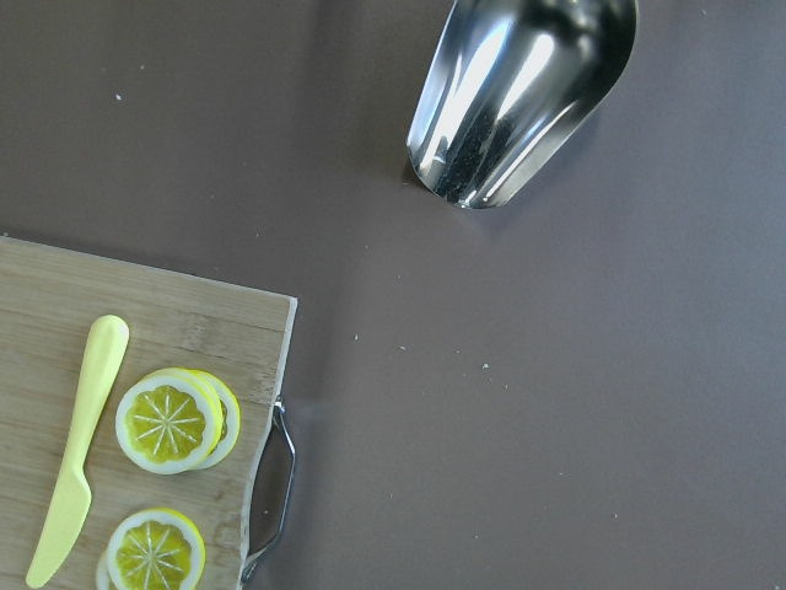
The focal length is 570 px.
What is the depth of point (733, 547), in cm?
34.5
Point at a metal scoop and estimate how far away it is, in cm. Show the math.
Location: (522, 100)
Edge pixels: (431, 62), (586, 117)
Apparent span = √((586 − 431)² + (117 − 62)²) = 164 px
Physical span ≈ 9.0 cm
Distance from the camera = focal length × physical span / apparent span = 570 × 9.0 / 164 = 31.3 cm
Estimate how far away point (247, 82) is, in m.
0.344
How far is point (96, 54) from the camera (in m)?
0.346
